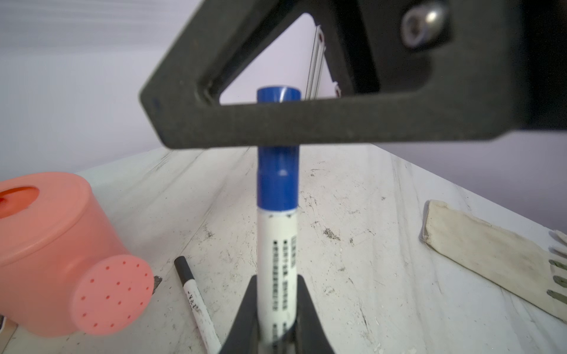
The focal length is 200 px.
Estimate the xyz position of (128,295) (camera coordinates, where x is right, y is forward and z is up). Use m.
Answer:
(-0.097, 0.130, -0.074)

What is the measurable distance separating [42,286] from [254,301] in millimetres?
199

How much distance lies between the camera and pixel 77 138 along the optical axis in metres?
0.343

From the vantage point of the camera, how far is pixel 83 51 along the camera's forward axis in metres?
0.305

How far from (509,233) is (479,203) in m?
0.086

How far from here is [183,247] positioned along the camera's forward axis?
27.7 cm

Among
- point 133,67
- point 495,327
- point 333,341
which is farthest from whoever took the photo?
point 133,67

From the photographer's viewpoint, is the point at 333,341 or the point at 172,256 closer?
the point at 333,341

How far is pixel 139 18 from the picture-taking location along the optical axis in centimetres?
33.1

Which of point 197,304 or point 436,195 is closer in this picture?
point 197,304

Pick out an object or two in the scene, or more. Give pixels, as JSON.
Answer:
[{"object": "close blue pen cap", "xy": [277, 184]}]

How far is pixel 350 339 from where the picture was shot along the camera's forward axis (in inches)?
8.53

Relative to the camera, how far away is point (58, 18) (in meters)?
0.274

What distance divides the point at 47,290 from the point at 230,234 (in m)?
0.181

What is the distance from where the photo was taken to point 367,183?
1.401 feet

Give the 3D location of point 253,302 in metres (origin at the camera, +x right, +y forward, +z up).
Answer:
(-0.008, 0.064, -0.038)

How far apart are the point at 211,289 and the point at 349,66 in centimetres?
25.9

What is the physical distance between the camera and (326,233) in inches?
12.60
